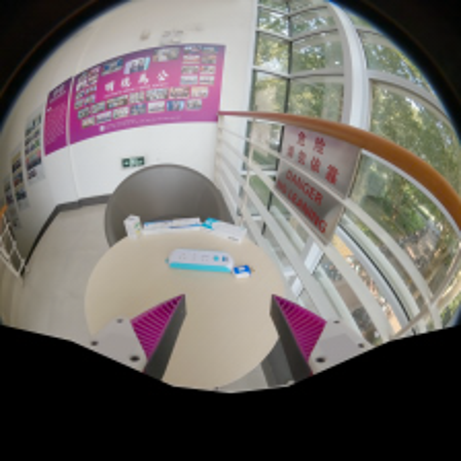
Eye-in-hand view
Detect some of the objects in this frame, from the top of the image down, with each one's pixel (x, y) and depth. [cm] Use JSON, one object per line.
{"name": "green exit sign", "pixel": [138, 161], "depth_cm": 203.8}
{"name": "gray chair", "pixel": [157, 192], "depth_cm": 116.5}
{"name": "white toothpaste box", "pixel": [132, 223], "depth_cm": 55.8}
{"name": "white toothpaste box", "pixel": [180, 225], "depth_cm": 65.7}
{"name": "white toothpaste box", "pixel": [221, 229], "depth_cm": 64.8}
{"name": "blue and white eraser", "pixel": [241, 270], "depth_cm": 50.5}

